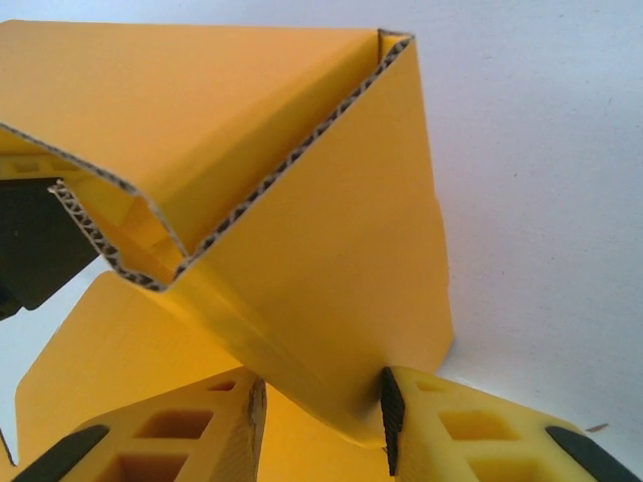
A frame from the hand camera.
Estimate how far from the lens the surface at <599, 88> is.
approximately 11.3 cm

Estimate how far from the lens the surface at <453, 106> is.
approximately 13.7 cm

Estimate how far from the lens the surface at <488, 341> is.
approximately 12.2 cm

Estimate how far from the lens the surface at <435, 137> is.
approximately 14.0 cm

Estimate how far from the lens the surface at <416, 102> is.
approximately 7.4 cm

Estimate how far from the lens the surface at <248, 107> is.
approximately 5.4 cm

